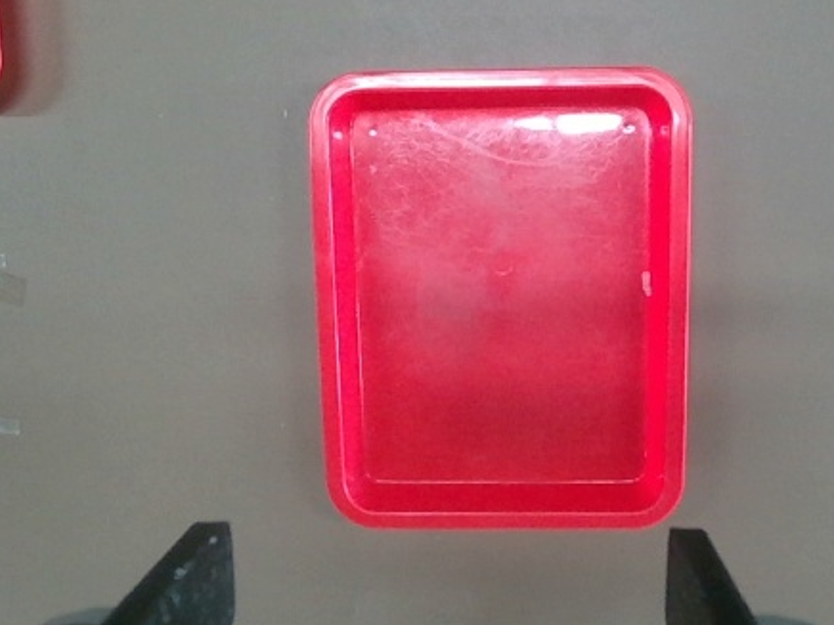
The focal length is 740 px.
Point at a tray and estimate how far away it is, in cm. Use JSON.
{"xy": [504, 209], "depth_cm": 54.3}
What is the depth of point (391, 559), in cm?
58.6
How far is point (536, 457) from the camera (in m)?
0.567
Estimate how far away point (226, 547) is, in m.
0.149
